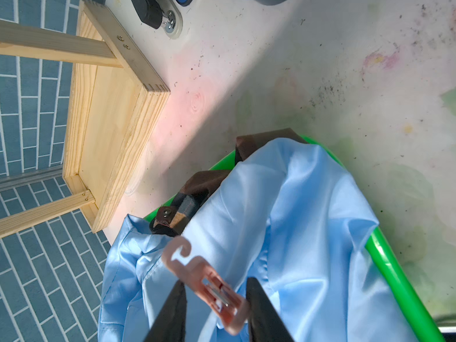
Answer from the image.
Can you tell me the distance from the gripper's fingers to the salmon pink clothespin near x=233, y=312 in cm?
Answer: 1.6 centimetres
